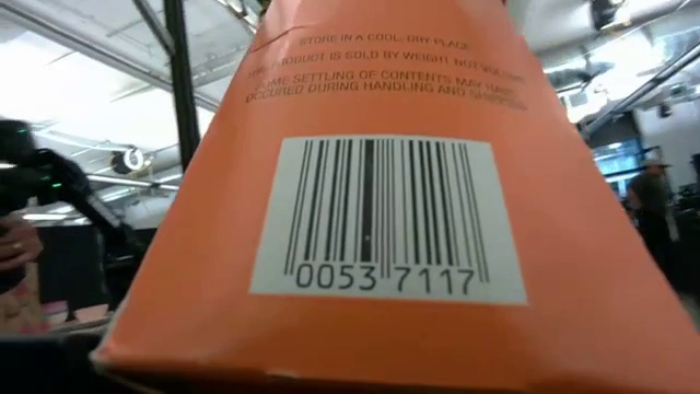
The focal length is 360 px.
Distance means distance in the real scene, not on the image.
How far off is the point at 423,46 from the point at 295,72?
0.094 feet

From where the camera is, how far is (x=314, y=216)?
0.189 feet

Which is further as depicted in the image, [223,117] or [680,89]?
[680,89]

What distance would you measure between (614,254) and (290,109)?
6.2 centimetres

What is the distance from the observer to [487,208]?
0.193 ft

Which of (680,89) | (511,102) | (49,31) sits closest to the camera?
(511,102)

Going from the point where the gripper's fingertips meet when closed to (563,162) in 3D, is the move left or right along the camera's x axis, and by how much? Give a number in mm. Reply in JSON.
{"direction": "right", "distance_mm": 31}

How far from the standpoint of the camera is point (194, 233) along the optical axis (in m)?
0.060

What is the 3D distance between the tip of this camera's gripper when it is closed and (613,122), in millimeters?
5101

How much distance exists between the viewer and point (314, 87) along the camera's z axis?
0.073 metres

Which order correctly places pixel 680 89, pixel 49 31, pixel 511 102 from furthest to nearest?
pixel 680 89, pixel 49 31, pixel 511 102

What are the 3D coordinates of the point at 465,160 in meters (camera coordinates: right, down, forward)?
(0.021, -0.007, 0.063)

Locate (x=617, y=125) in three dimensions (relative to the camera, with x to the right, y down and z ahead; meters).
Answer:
(3.113, -0.857, 4.065)

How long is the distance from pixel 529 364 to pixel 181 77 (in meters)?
0.718

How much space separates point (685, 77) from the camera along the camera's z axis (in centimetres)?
381.8

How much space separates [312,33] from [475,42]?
3.8 centimetres

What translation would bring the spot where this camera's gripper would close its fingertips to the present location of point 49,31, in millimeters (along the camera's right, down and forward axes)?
(-1908, -1090, 2134)

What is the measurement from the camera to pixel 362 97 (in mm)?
70

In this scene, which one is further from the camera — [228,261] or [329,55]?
[329,55]

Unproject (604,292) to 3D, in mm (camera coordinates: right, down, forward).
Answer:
(38, 14, 52)

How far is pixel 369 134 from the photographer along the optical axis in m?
0.066

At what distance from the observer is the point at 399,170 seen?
62 mm

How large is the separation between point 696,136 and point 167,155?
5.900m

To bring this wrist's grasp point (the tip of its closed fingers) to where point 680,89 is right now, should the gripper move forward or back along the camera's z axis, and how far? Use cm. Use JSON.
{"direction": "forward", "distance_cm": 375.0}

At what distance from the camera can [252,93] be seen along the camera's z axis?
0.075m
